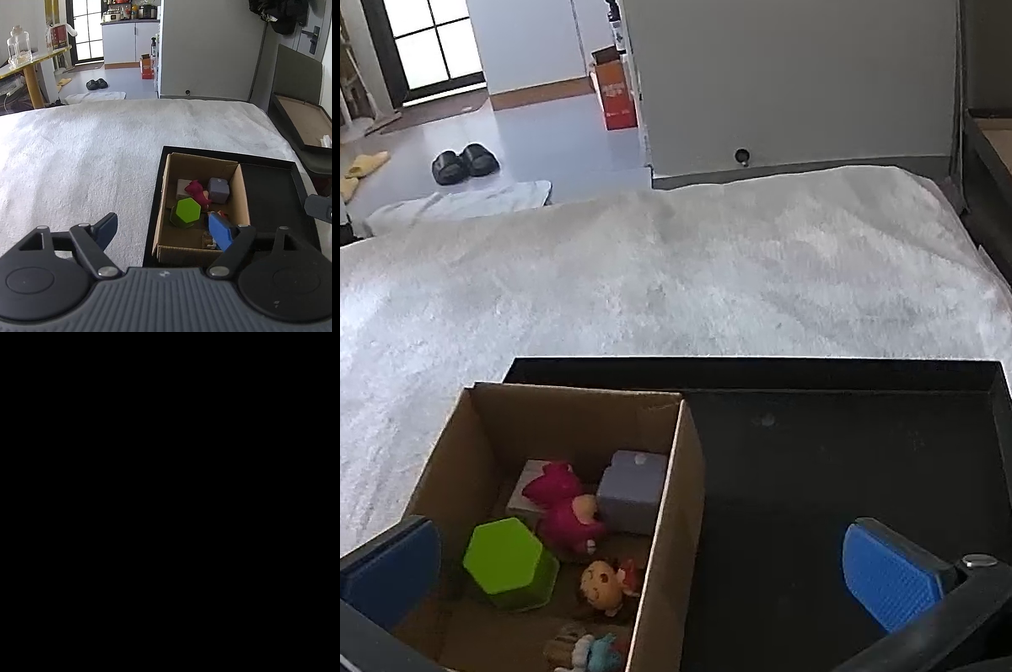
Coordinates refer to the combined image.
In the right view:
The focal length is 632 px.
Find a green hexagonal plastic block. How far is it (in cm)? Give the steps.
Location: (511, 566)
Edge pixels: (474, 527), (547, 604)
Size in the image = √((547 − 474)² + (604 − 527)²) = 106 px
True size ≈ 6.6 cm
Distance = focal length × true size ÷ size in the image = 632 × 6.6 ÷ 106 = 39.4 cm
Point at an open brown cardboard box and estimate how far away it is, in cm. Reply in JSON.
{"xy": [674, 490], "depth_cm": 34.4}
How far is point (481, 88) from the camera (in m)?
3.03
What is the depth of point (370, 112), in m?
3.01
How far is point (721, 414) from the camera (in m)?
0.49
